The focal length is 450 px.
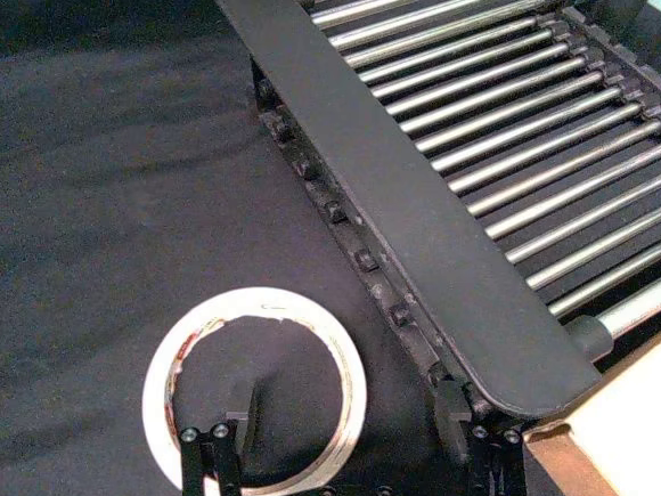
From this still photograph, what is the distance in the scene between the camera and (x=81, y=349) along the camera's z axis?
201 mm

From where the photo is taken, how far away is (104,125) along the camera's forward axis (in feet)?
0.889

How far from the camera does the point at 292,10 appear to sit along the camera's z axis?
0.196 m

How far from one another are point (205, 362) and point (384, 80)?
0.202m

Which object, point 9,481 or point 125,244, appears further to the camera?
point 125,244

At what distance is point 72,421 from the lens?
186 millimetres

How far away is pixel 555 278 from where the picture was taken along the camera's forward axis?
0.220 m

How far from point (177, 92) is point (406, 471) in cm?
25.3

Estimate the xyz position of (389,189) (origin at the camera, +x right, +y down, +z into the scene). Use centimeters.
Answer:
(1.9, -1.9, 14.5)

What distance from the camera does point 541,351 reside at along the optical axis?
11.9 cm

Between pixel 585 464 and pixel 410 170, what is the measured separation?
12.4 centimetres

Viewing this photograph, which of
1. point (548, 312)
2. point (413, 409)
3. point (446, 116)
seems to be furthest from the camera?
point (446, 116)

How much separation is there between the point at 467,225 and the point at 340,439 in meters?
0.098

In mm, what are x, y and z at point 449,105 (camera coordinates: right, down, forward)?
(72, -87, 274)

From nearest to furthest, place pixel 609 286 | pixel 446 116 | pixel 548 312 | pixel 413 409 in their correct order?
pixel 548 312, pixel 413 409, pixel 609 286, pixel 446 116

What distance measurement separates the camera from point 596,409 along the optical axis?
18.9 centimetres

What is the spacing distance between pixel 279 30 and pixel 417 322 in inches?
5.34

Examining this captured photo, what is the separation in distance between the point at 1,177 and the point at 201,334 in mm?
155

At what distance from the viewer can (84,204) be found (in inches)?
9.51

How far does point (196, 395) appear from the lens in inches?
7.53

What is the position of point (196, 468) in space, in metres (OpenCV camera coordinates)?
(-0.043, 0.071, 0.141)

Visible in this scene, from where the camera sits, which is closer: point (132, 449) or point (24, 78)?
point (132, 449)

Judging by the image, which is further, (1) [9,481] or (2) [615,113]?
(2) [615,113]
